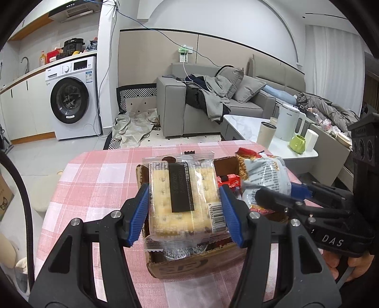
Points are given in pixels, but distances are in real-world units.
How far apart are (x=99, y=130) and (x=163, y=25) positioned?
1.800 metres

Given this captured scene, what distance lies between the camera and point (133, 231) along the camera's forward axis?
69 mm

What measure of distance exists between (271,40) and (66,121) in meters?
3.901

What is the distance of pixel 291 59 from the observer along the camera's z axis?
228.0cm

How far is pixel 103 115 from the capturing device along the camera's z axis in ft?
5.354

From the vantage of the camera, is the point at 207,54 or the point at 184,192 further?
the point at 207,54

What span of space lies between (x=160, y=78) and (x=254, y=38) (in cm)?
201.9

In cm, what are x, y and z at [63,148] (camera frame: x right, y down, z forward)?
(-169.3, -2.0, 149.0)

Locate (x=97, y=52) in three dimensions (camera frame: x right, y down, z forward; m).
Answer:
(-1.039, -1.134, 1.184)

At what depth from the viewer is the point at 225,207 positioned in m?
0.099

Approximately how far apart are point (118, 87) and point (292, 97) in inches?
122.36

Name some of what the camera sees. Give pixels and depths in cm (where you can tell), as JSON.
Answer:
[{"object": "beige cup", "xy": [266, 135], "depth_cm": 83.4}, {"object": "grey sofa", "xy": [188, 108], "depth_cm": 157.4}, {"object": "low white table", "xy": [246, 125]}, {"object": "open cardboard box", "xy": [182, 267]}]

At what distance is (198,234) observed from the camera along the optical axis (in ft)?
0.330

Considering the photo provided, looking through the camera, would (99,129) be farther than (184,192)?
Yes

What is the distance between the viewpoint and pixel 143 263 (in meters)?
0.219

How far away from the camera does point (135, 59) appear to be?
1.739 meters

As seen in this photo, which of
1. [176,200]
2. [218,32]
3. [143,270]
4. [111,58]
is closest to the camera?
[176,200]

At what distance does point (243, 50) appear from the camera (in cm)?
200.7
